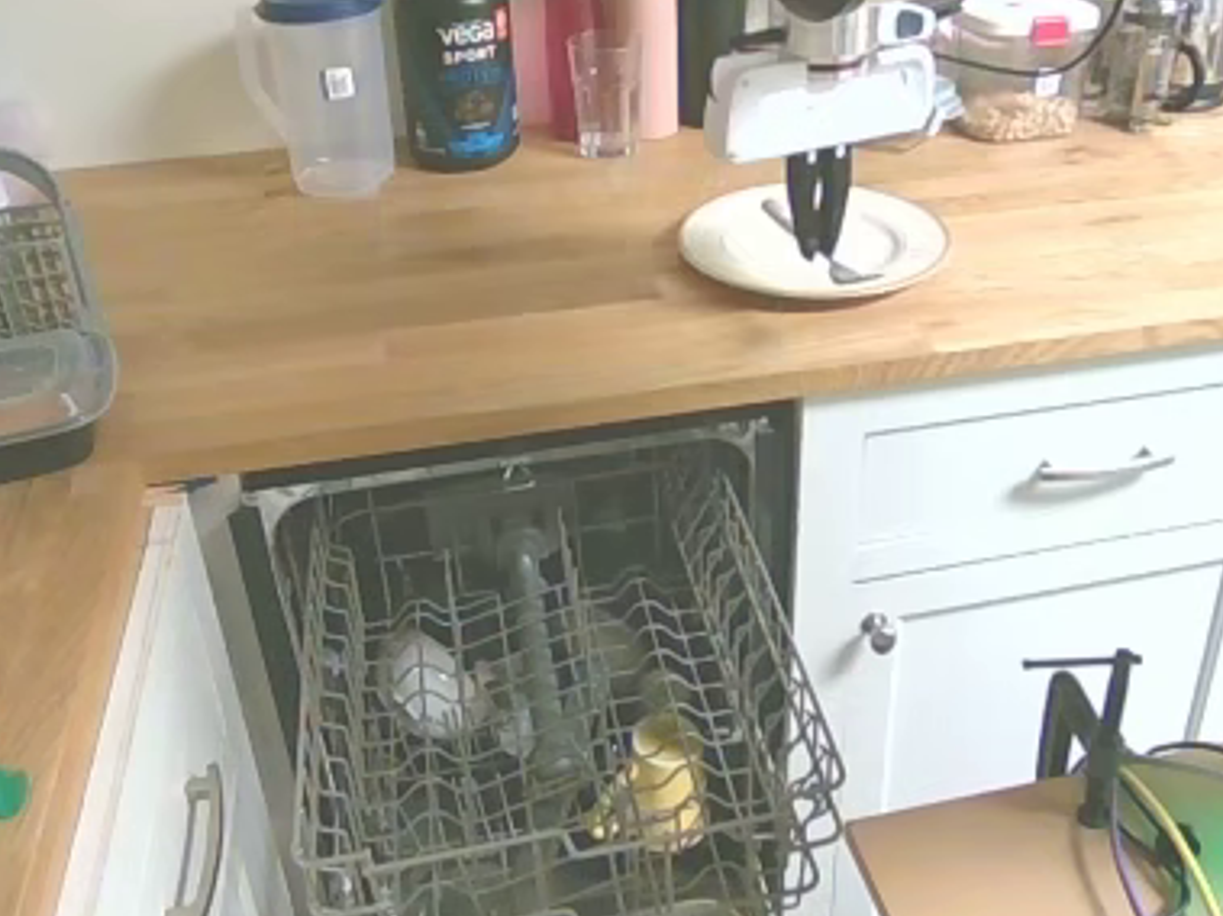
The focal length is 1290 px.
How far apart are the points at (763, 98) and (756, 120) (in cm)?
1.7
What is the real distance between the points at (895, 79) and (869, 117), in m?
0.037
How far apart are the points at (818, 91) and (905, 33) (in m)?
0.079
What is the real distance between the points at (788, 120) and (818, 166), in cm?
5.5
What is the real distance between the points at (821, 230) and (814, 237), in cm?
0.7
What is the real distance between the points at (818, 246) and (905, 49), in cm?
16.9
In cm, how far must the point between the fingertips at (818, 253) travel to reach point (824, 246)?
1.2
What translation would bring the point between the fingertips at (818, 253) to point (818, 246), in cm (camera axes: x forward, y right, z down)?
-1.6, -0.2, -0.4
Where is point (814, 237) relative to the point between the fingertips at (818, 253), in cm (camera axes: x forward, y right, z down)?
-2.2, -0.6, -1.2
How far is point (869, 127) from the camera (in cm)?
101.5
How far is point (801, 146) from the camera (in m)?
0.992
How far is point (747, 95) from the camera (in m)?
0.952
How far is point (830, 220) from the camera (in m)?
1.041
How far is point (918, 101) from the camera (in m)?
1.028
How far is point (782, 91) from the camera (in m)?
0.969
